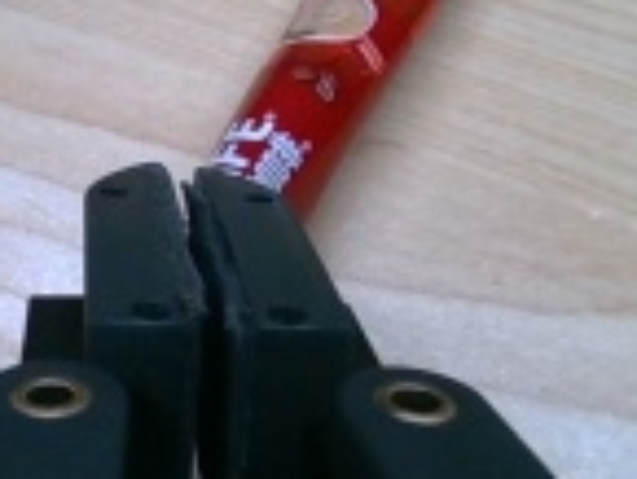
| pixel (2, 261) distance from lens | 131 millimetres |
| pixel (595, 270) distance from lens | 140 millimetres |
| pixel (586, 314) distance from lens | 136 millimetres |
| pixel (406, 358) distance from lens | 129 millimetres |
